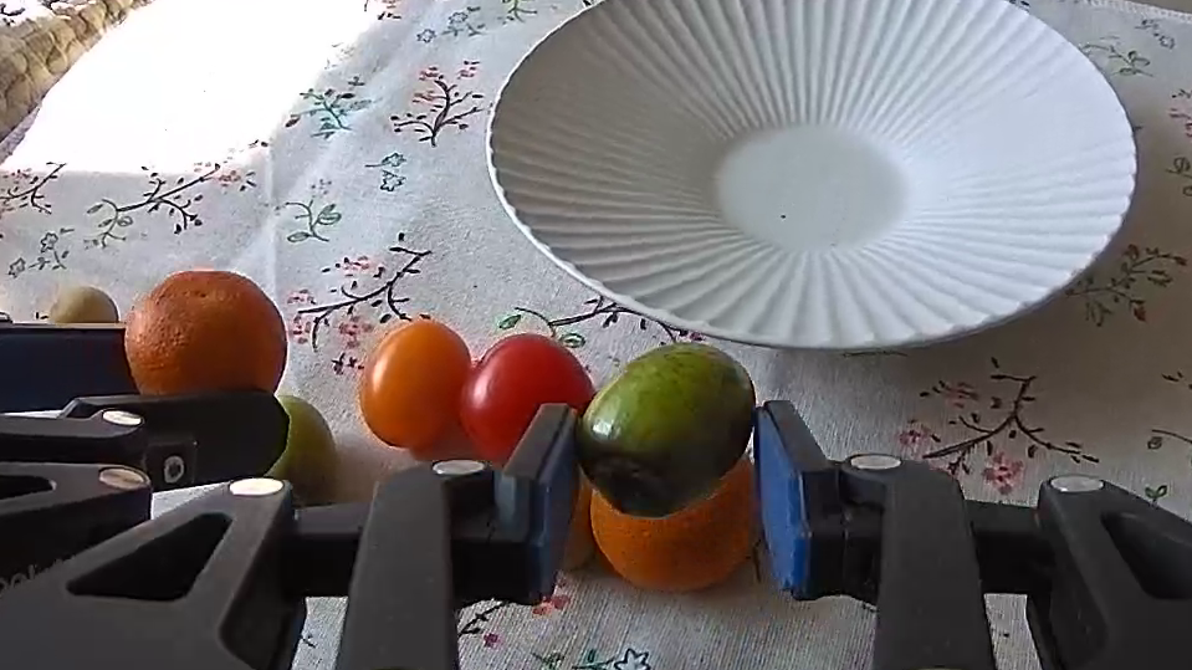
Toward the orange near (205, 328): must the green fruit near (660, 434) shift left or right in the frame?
Left.
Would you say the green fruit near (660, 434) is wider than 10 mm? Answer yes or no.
Yes.
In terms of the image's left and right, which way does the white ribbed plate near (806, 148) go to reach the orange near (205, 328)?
Left.
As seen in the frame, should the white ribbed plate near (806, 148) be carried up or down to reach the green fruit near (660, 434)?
Down.
